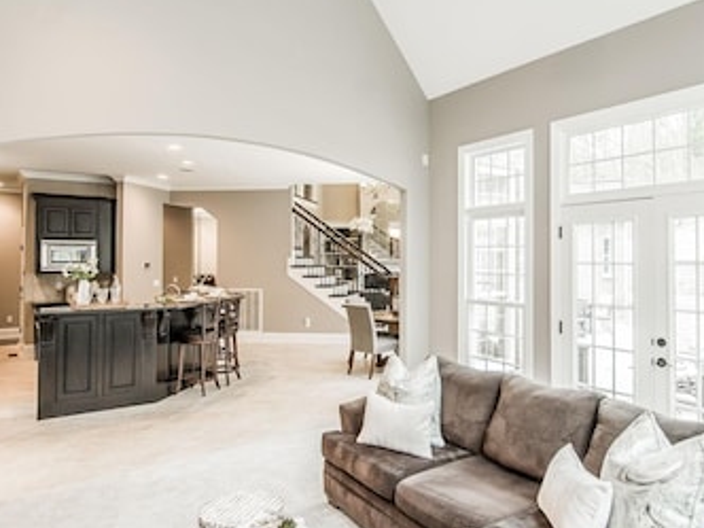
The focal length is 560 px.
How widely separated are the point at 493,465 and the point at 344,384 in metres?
4.13

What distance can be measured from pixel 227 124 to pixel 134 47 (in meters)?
0.86

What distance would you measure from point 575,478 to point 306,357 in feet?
22.9

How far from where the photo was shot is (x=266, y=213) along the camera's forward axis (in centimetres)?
1037

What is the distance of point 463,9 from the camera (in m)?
4.85

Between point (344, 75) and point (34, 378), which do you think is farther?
point (34, 378)

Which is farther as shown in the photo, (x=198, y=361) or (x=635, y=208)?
(x=198, y=361)

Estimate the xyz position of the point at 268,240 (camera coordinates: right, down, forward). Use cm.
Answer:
(-149, -44, 1039)

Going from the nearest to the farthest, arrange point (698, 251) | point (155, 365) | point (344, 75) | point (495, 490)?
point (495, 490) < point (698, 251) < point (344, 75) < point (155, 365)

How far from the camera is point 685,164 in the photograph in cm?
374

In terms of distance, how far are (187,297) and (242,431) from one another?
2.50 metres

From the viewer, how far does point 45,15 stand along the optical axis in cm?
405

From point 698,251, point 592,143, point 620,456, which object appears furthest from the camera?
point 592,143

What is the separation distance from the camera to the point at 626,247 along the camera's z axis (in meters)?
4.11

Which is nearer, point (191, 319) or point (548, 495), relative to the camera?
point (548, 495)

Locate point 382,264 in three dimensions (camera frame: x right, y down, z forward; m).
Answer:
(0.67, -0.01, 11.44)

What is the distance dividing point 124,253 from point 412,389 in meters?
6.94

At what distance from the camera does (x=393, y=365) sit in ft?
12.2

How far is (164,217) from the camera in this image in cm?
1047

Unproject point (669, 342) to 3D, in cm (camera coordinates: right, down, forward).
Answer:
(224, 55, 379)

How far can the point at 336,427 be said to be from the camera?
17.8 feet

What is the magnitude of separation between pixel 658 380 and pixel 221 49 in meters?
4.24

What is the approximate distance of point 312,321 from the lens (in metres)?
10.3
